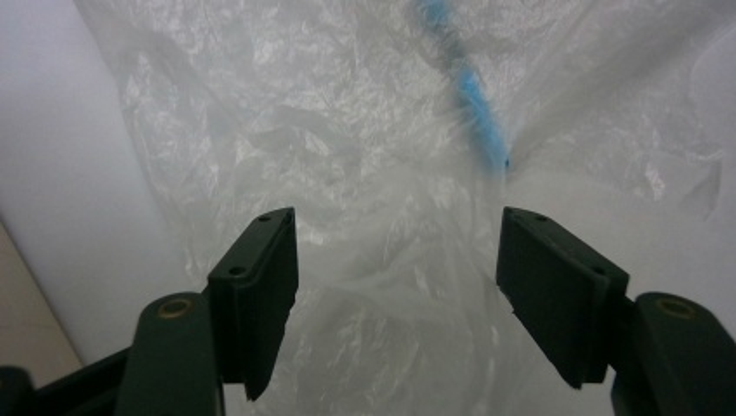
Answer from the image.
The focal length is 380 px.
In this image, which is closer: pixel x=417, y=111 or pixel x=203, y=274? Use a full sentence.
The nearer to the camera, of pixel x=417, y=111 and pixel x=203, y=274, is pixel x=203, y=274.
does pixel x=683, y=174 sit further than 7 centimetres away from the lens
Yes
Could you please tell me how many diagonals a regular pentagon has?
A regular pentagon has five diagonals.
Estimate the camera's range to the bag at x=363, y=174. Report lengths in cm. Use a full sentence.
Looking through the camera, the bag at x=363, y=174 is about 16.1 centimetres away.
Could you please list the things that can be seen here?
There is a crinkled clear plastic bag or sheet, a slender blue shape on or under it, a white surface, a beige area at the lower left, and two dark gripper jaws.
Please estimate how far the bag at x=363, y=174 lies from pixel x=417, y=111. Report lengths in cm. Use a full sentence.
The estimated distance from pixel x=417, y=111 to the bag at x=363, y=174 is 4.0 centimetres.
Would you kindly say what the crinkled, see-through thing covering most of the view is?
It is a sheet of clear plastic, probably a plastic bag.
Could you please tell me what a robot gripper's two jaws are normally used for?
They are normally used for grasping and holding objects.
